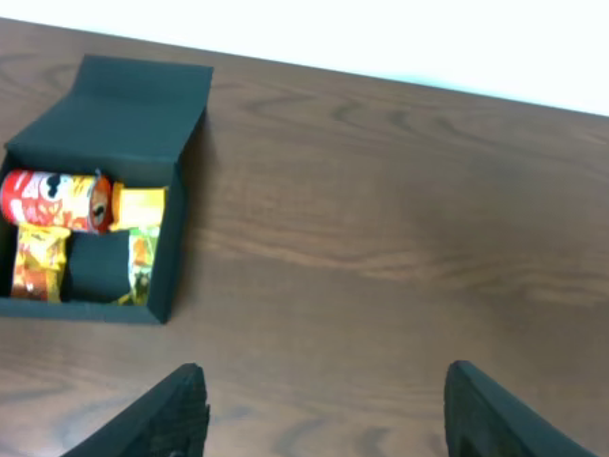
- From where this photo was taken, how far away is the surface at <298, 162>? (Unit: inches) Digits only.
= 25.4
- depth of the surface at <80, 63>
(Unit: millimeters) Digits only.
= 696
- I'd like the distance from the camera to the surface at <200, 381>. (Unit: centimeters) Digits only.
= 9.3
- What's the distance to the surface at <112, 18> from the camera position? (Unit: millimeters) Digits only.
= 706
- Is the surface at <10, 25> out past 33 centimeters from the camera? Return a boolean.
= True
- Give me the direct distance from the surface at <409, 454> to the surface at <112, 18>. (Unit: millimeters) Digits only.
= 754
